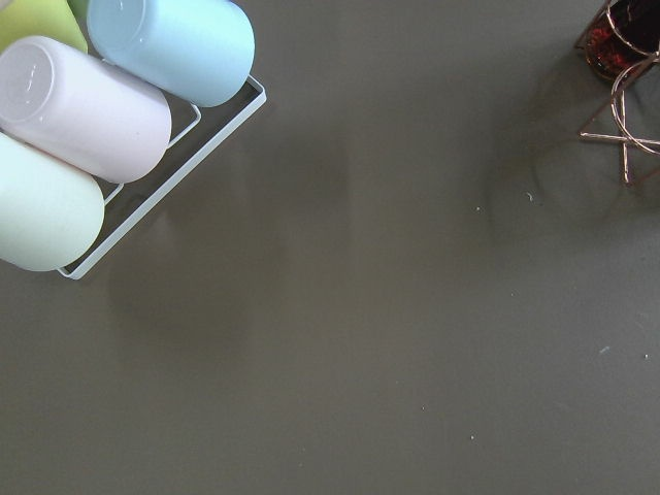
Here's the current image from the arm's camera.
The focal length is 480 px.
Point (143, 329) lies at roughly 15 in from the camera.
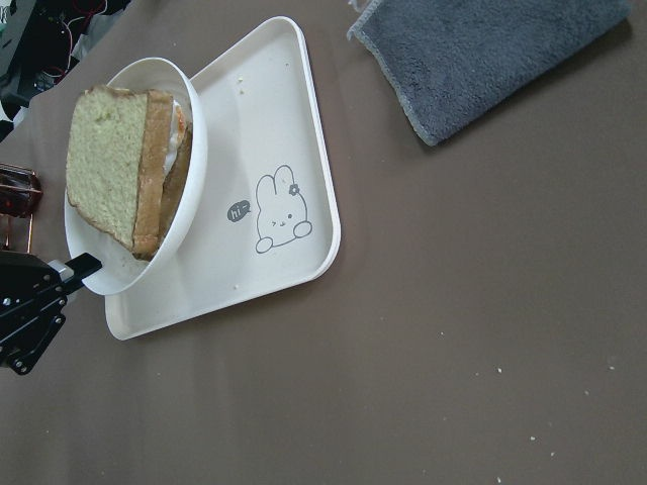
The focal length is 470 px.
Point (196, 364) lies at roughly 16 in from the camera.
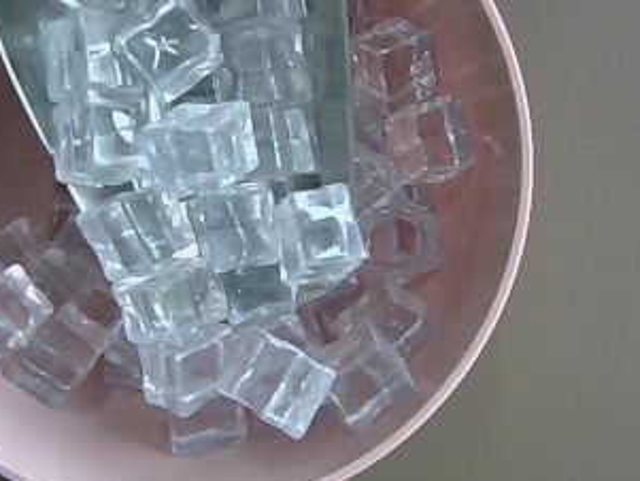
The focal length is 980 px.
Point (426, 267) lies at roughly 13 in from the camera.
